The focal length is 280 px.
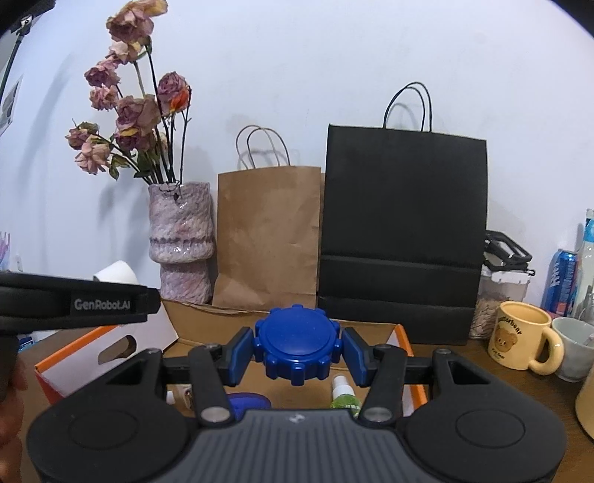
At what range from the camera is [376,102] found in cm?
44.0

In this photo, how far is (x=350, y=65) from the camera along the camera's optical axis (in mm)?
429

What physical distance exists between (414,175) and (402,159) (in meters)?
0.030

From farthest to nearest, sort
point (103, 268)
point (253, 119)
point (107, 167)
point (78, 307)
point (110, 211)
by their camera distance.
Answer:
point (103, 268)
point (110, 211)
point (253, 119)
point (107, 167)
point (78, 307)

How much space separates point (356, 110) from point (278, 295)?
37.6cm

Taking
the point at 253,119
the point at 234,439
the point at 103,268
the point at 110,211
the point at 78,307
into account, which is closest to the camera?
the point at 234,439

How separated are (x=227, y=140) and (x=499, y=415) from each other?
1.969ft

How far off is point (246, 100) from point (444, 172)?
16.25 inches

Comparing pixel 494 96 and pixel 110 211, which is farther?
pixel 110 211

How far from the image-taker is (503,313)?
32.4 centimetres

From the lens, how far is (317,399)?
280mm

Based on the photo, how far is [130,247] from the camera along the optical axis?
2.131 feet

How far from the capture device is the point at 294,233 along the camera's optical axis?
0.465m

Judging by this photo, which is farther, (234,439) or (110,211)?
(110,211)

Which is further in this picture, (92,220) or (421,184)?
(92,220)

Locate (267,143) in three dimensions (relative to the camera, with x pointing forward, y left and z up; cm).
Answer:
(50.8, 6.1, 24.9)

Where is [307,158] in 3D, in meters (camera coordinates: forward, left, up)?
(0.498, -0.018, 0.211)

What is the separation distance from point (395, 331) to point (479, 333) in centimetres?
22.2

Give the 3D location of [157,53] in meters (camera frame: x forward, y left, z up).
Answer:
(0.500, 0.380, 0.582)

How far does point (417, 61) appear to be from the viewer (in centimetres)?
39.5

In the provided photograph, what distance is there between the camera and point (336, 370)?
336 mm

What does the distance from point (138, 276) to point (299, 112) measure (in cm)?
57.9

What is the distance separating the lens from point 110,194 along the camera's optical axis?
63.5 cm
